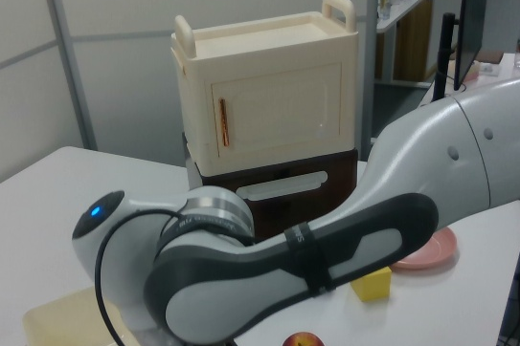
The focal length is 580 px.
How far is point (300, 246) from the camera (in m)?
0.473
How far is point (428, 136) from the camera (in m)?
0.496
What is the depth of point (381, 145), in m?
0.517
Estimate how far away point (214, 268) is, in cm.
47.7
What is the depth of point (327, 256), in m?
0.478
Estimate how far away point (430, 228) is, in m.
0.485
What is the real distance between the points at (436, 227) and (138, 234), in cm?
27.3
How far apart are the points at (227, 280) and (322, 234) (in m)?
0.086
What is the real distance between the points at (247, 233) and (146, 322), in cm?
14.9
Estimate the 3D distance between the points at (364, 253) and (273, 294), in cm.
8.3
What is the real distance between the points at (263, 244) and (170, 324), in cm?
10.3
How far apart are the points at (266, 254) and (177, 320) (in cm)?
9.2
